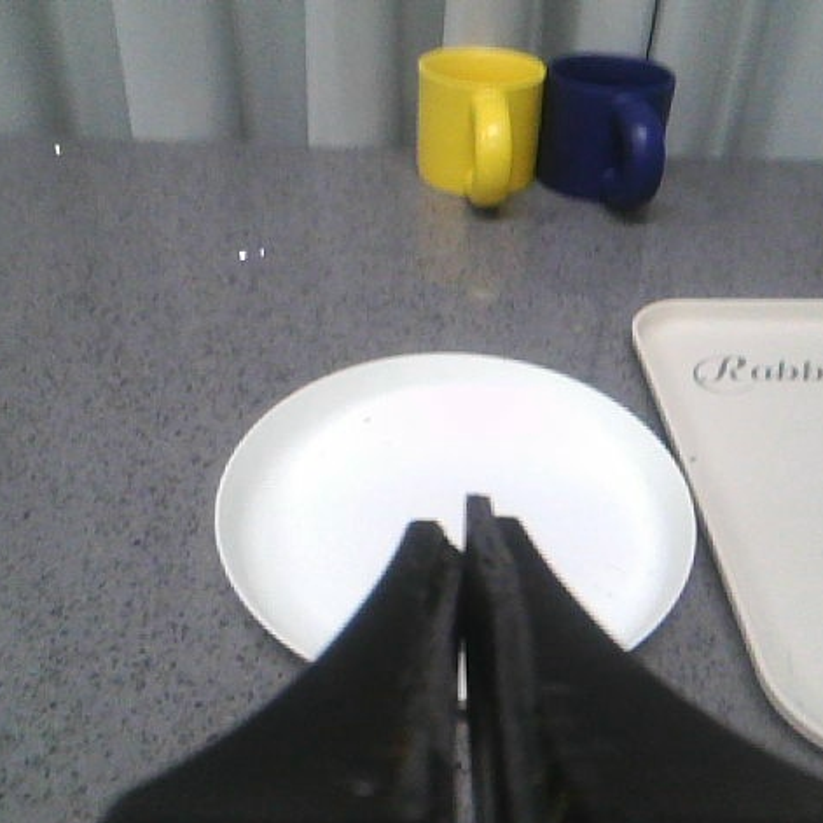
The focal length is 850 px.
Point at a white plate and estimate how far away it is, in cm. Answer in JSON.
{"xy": [385, 444], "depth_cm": 38.5}
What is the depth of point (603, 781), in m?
0.060
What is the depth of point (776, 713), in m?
0.286
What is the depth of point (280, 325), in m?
0.459
